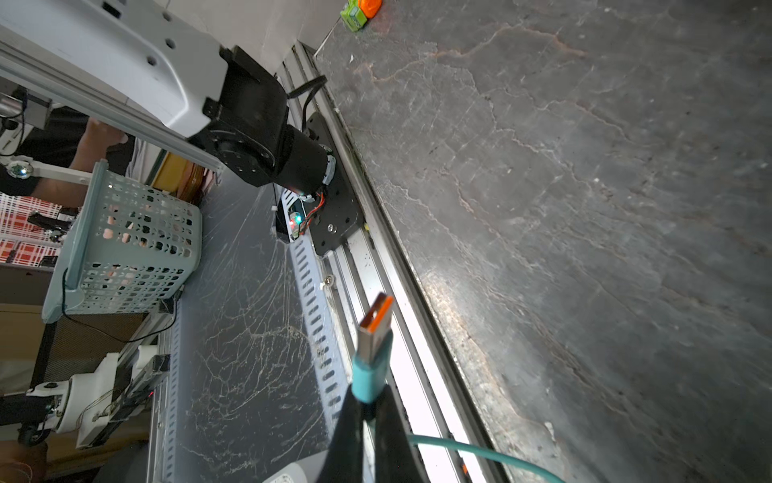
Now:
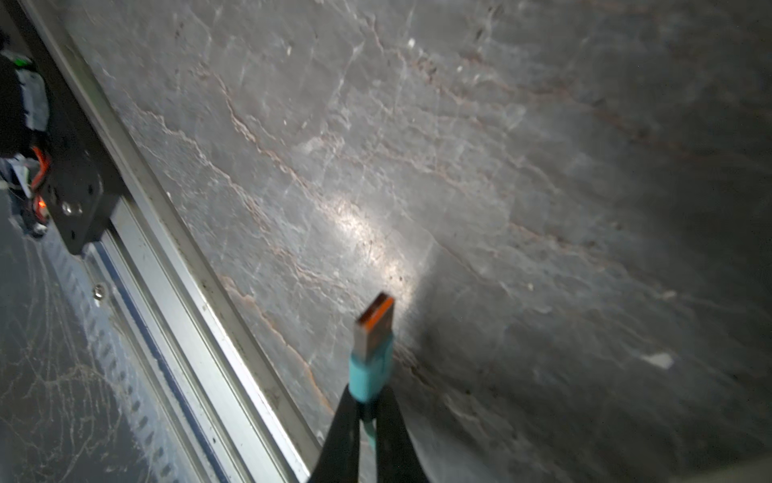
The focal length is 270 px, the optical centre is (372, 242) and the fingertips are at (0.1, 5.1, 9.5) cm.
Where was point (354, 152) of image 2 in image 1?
[546, 229]
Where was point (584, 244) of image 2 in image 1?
[719, 307]
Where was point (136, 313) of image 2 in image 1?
[349, 299]
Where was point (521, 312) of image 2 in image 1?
[668, 343]
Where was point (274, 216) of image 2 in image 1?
[478, 256]
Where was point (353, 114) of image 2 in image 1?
[549, 209]
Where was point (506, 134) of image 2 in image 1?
[661, 235]
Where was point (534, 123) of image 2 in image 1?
[682, 233]
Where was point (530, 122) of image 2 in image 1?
[679, 232]
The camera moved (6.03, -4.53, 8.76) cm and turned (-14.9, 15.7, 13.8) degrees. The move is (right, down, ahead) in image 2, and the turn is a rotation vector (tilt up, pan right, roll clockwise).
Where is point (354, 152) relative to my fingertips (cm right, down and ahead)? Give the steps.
Match in image 1: (546, 229)
Lens distortion: small
Corrected for the turn = (546, 229) rotated by (14.9, -15.7, -13.8) degrees = (447, 131)
Parallax in x = 447 - 354 = 93 px
Pixels from centre = 447 - 372 = 75 px
Depth = (focal length · move right - pixels from centre · move ahead) / parallax = (270 · 6.03 - 75 · 8.76) / 93 = (1628.1 - 657) / 93 = 971.1 / 93 = 10.4 cm
Right of the camera ≈ -0.7 cm
Down from the camera ≈ -3.2 cm
Offset = (right, down, depth) - fingertips = (-0.7, -3.2, 10.4) - (0.1, 5.1, 9.5) = (-0.8, -8.3, 0.9) cm
Is that point where the fingertips would close? no
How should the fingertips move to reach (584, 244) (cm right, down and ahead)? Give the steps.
Match in image 1: (719, 307)
Lens distortion: small, but non-square pixels can throw off triangulation
Estimated depth ≈ 7.7 cm
Right of the camera = (x - centre x) · depth / focal length = (584 - 372) · 7.7 / 270 = 6.0 cm
Down from the camera = (y - centre y) · depth / focal length = (244 - 242) · 7.7 / 270 = 0.1 cm
Offset = (right, down, depth) - fingertips = (6.0, 0.1, 7.7) - (0.1, 5.1, 9.5) = (5.9, -5.0, -1.8) cm
Is that point where the fingertips would close? no
